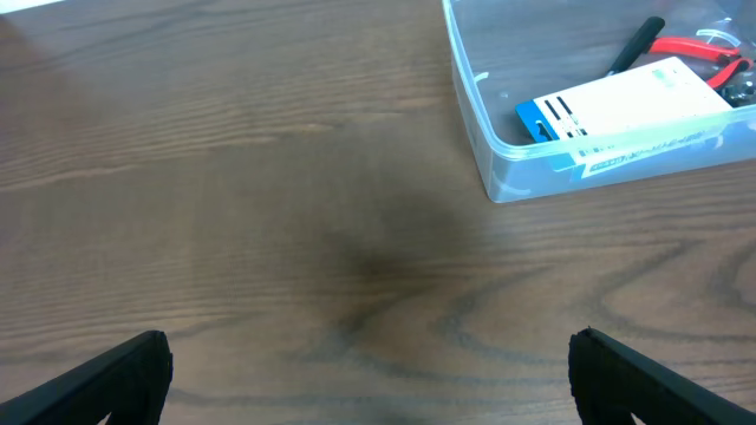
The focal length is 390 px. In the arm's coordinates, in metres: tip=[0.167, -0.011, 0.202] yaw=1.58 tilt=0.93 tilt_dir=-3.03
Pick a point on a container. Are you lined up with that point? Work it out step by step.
Container: pixel (534, 47)
Spot straight below the gripper: (416, 386)
Error right in the image ≈ 0.140 m
Error up in the image ≈ 0.334 m
Image right, in the arm's axes = (cos(yaw), sin(yaw)) = (cos(1.58), sin(1.58)) = (-0.009, 1.000)
Image up, in the arm's axes = (-sin(yaw), cos(yaw)) = (-1.000, -0.009)
Move = error right * image right + error up * image up = 0.140 * (-0.009, 1.000) + 0.334 * (-1.000, -0.009) = (-0.335, 0.137) m
New position = tip + move = (0.167, -0.011) + (-0.335, 0.137) = (-0.168, 0.126) m
Length of the move = sqrt((-0.335)^2 + 0.137^2) = 0.362 m
Lined up (within 0.02 m)? 0.362 >= 0.02, so no
